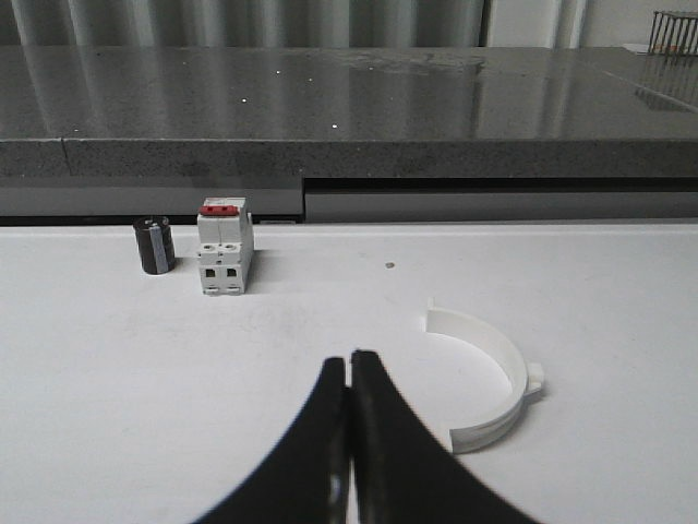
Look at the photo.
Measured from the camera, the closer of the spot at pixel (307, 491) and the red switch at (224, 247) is the spot at pixel (307, 491).
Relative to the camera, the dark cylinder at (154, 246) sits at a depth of 481 mm.
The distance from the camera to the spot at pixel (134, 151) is 531 mm.
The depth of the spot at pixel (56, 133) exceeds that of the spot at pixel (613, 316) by 103 mm.
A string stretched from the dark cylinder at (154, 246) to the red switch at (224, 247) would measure 79 mm.
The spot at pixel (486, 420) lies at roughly 314 mm from the camera.
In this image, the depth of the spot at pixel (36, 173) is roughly 545 mm.
